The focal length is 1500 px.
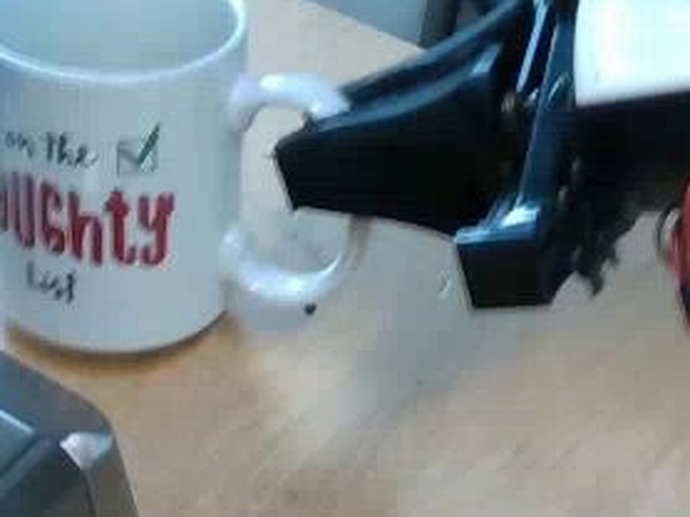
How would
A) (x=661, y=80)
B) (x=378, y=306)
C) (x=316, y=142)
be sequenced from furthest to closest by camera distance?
1. (x=378, y=306)
2. (x=316, y=142)
3. (x=661, y=80)

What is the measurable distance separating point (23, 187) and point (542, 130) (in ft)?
0.489

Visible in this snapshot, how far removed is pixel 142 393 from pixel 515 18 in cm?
16.1

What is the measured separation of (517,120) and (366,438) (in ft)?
0.427

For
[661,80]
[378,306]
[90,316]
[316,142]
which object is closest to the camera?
[661,80]

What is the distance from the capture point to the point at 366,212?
413 millimetres

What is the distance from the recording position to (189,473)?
451mm

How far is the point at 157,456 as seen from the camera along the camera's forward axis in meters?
0.454

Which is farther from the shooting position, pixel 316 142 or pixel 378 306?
pixel 378 306

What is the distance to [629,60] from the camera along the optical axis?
14.72 inches

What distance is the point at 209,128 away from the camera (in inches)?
16.92

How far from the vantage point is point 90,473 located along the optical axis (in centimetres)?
38.0

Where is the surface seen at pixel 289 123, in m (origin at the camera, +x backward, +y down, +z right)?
(-0.591, -0.052, -0.022)

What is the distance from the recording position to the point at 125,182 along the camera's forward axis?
1.407 ft

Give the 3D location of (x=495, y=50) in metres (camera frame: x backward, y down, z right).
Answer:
(-0.401, -0.052, 0.038)

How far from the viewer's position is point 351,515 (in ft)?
1.469

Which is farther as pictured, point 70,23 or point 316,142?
point 70,23

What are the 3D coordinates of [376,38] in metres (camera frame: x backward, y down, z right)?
(-0.641, -0.090, 0.012)

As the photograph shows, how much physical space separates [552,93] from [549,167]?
0.025m

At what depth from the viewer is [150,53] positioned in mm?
465

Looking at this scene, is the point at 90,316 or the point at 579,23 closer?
the point at 579,23

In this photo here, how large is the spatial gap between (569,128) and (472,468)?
0.137m

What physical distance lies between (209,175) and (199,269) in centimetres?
3.7
